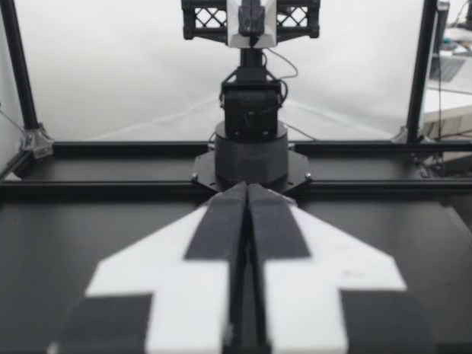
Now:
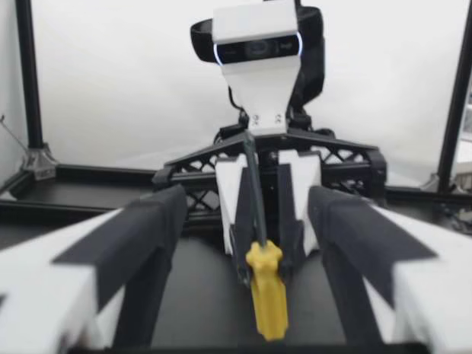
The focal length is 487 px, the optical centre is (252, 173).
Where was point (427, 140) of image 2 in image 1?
[396, 95]
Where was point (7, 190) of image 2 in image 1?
[11, 171]
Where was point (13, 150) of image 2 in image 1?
[11, 133]
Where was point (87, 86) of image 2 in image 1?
[73, 66]
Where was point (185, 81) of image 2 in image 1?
[166, 55]
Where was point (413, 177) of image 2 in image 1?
[386, 130]
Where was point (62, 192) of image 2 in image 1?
[62, 169]
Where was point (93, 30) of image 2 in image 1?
[74, 12]
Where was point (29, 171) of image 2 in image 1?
[28, 151]
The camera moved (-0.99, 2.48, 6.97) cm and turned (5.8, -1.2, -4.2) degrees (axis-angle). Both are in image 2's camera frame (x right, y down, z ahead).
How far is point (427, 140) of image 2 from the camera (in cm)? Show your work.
Match in image 1: (396, 95)
Lens distortion: small
With the camera's turn undone = (396, 95) rotated by (-5.8, 1.2, 4.2) degrees = (409, 156)
Parallax in x = 409 - 427 = -18 px
Pixels from centre = 409 - 252 = 157 px
Depth = (focal length * move right - pixels from centre * move ahead) / parallax = (487 * (-0.99) - 157 * 6.97) / (-18) = (-482.13 - 1094.29) / (-18) = -1576.42 / (-18) = 87.6 cm
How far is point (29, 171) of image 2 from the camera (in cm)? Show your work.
Match in image 1: (28, 151)
Lens distortion: small
With the camera's turn undone = (28, 151) rotated by (-5.8, 1.2, 4.2) degrees = (41, 184)
Parallax in y = 184 - 171 = 13 px
Pixels from centre = 184 - 173 = 11 px
Depth = (focal length * move down - pixels from centre * move ahead) / parallax = (487 * 2.48 - 11 * 6.97) / 13 = (1207.76 - 76.67) / 13 = 1131.09 / 13 = 87.0 cm
